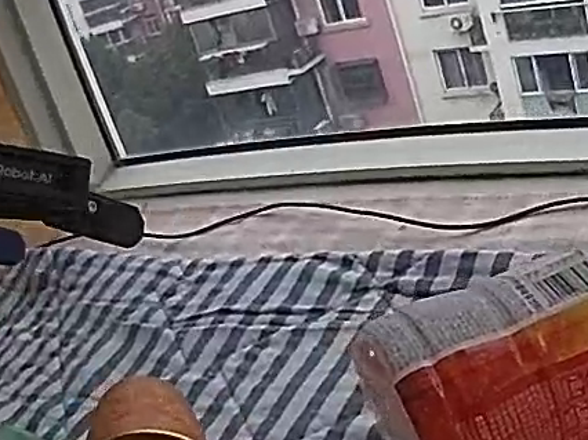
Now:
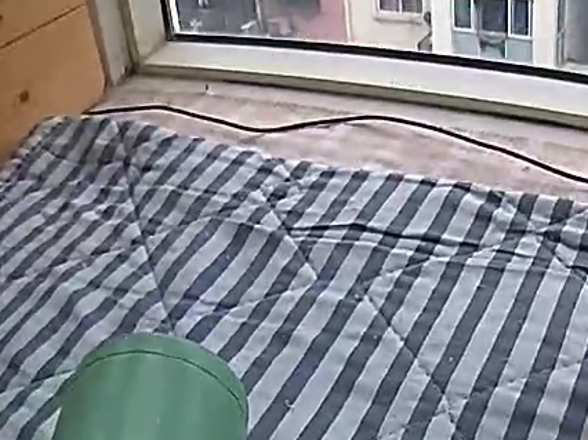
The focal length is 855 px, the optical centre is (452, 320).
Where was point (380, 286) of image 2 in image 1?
[232, 361]
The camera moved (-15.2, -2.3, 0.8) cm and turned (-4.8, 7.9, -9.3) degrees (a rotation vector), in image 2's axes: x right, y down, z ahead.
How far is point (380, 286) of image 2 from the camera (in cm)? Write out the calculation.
Same point in image 1: (232, 361)
Lens distortion: small
With the camera's turn undone = (232, 361) rotated by (4.8, -7.9, 9.3) degrees = (103, 242)
Shift in x = 103 - 380 = -277 px
Pixels from centre = 103 - 452 = -349 px
Depth = (focal length × move right - pixels from centre × move ahead) / shift = (855 × (-15.2) - (-349) × 0.8) / (-277) = (-12996 - (-279.2)) / (-277) = -12716.8 / (-277) = 45.9 cm
